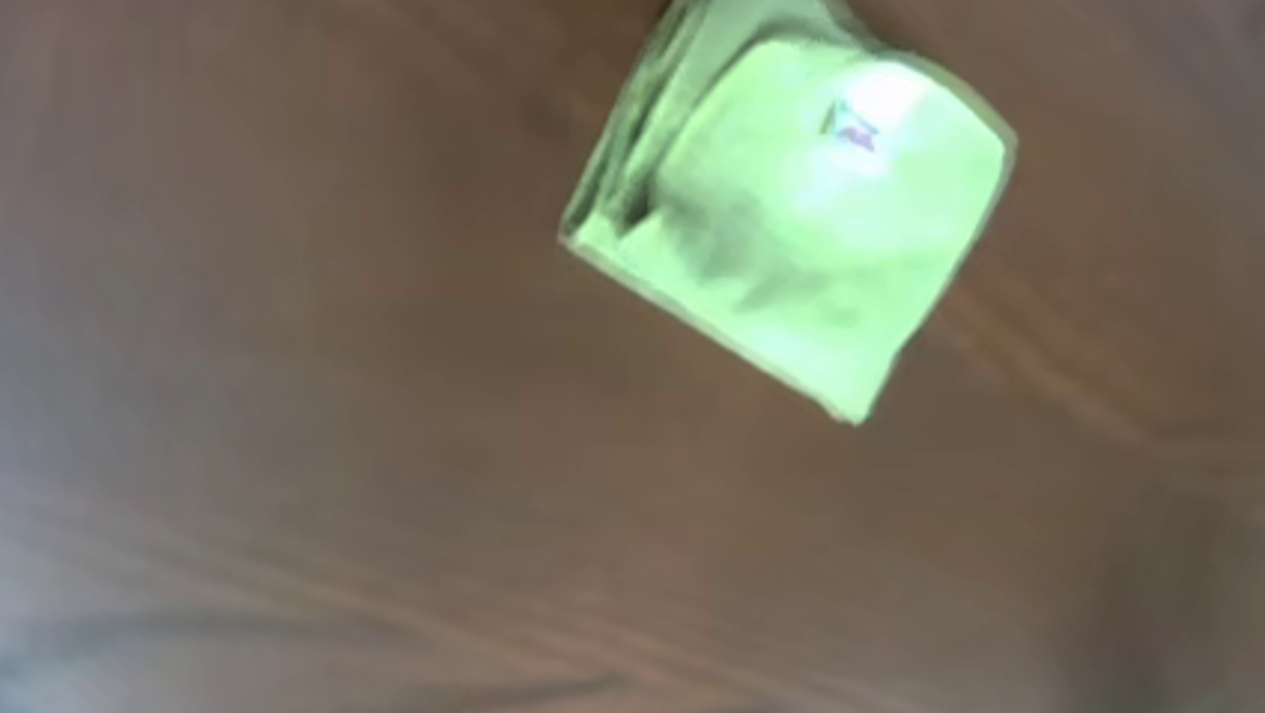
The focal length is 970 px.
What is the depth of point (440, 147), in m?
0.315
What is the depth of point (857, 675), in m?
0.461
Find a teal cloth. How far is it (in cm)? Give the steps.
Pixel: (792, 180)
Edge pixels: (630, 77), (951, 278)
Span in the image = sqrt((951 - 630)^2 + (278 - 77)^2) = 379 px
Actual span ≈ 14.2 cm
Distance from the camera = focal length * actual span / span in the image = 970 * 14.2 / 379 = 36.3 cm
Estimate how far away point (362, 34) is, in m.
0.296
